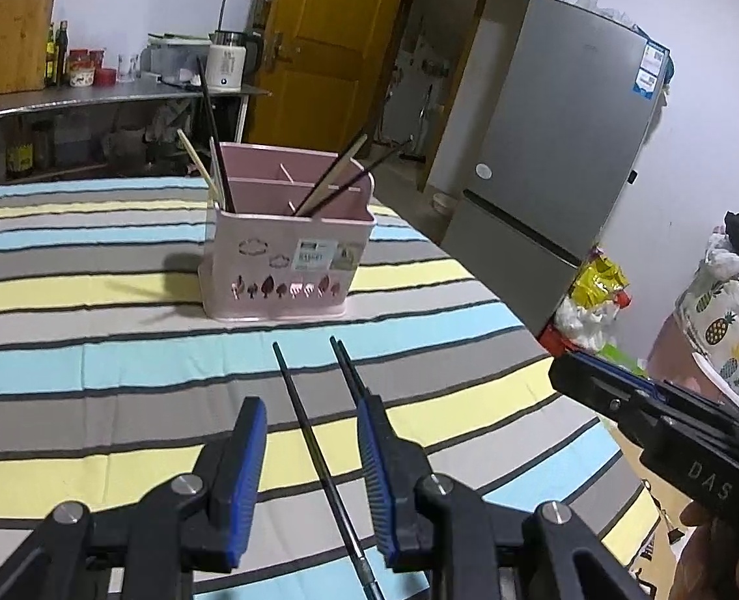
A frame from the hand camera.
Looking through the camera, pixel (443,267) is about 56 cm away.
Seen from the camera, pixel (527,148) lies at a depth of 116 cm.
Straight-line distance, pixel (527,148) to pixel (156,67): 144 cm.
